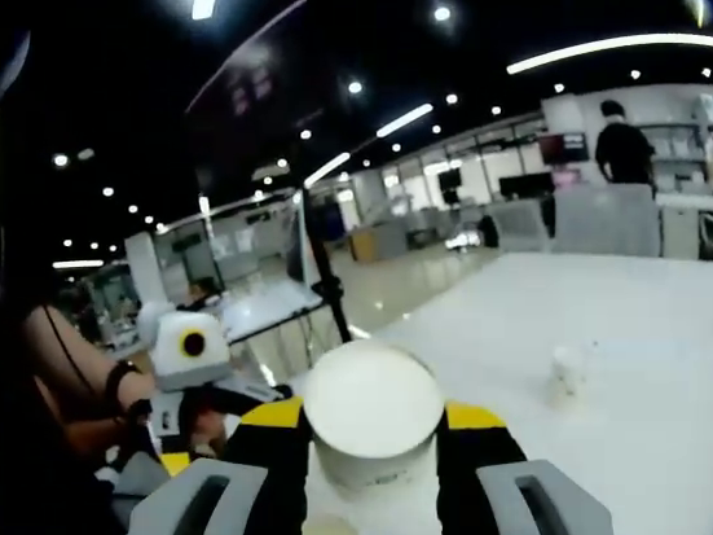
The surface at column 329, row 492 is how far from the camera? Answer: about 0.26 m
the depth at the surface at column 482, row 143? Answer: about 4.74 m
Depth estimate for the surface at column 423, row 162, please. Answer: about 5.46 m
